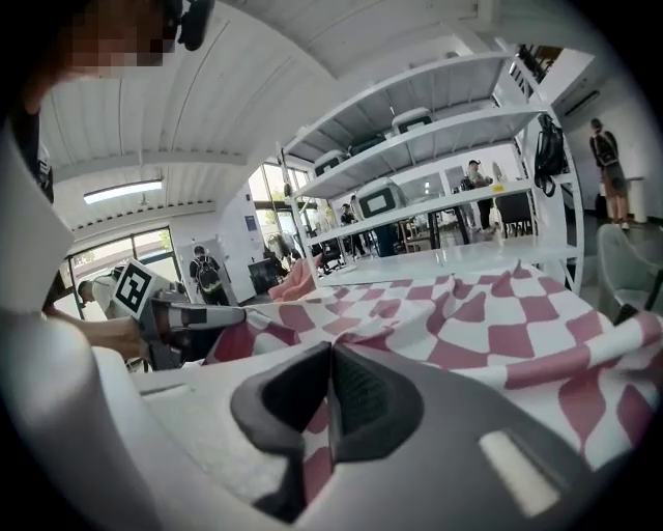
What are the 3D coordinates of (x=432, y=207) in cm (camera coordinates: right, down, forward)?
(56.2, -32.5, 76.3)

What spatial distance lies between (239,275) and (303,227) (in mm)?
3491

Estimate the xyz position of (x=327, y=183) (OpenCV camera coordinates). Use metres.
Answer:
(-0.034, -0.683, 1.204)

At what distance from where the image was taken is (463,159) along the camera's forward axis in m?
4.61

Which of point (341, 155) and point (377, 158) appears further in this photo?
point (341, 155)

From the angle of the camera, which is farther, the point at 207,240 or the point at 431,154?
the point at 207,240

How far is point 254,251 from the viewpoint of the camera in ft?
14.43

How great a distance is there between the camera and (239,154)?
219.9cm

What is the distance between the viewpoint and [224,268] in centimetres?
332.7

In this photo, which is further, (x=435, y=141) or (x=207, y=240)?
(x=207, y=240)

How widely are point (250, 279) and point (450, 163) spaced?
879.2 centimetres

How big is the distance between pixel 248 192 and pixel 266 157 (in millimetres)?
2714

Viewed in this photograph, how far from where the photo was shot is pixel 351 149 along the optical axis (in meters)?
1.06

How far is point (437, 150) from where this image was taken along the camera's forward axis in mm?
954

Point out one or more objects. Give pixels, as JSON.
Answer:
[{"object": "tablecloth", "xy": [496, 322]}]

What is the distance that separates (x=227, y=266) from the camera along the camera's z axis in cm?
370.0

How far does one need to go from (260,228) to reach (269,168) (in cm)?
264.4

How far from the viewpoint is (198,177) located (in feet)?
7.47
